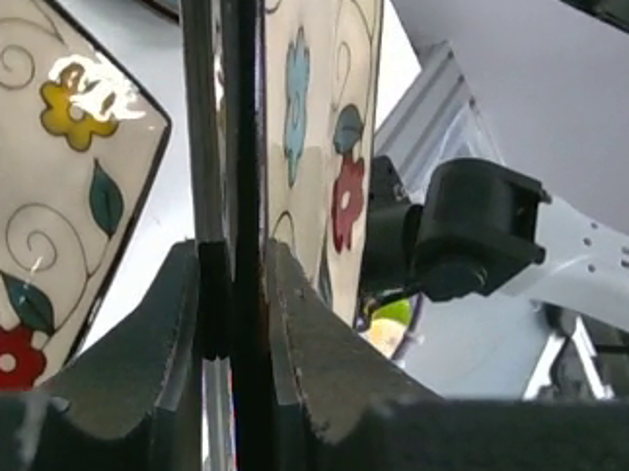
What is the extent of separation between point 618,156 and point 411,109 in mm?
238

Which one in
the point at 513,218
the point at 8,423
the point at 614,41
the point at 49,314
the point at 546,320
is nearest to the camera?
the point at 8,423

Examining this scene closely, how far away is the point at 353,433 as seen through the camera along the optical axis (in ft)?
0.13

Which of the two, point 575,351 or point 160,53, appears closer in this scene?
point 160,53

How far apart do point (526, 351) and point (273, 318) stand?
79.6cm

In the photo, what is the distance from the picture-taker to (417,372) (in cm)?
67.4

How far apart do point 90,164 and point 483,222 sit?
0.837 feet

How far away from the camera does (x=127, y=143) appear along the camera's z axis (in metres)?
0.43

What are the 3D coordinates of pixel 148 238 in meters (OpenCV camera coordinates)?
(-0.099, 0.001, 0.452)

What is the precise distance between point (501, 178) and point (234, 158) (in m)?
0.46

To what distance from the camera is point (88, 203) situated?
0.41 metres

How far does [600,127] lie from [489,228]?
14.17 inches

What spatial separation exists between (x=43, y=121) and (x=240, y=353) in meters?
0.32

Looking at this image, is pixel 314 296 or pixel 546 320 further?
pixel 546 320

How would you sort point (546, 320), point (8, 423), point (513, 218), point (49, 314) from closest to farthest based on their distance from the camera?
point (8, 423) < point (49, 314) < point (513, 218) < point (546, 320)

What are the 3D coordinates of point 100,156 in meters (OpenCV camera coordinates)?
(-0.120, -0.044, 0.417)

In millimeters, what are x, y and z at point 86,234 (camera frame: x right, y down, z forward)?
(-122, -1, 402)

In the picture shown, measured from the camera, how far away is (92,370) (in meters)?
0.08

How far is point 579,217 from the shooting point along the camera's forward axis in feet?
1.76

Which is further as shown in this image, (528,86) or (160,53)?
(528,86)

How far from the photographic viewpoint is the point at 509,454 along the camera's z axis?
34 mm

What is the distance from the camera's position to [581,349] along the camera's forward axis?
3.166ft

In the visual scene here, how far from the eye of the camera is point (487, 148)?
2.797 ft
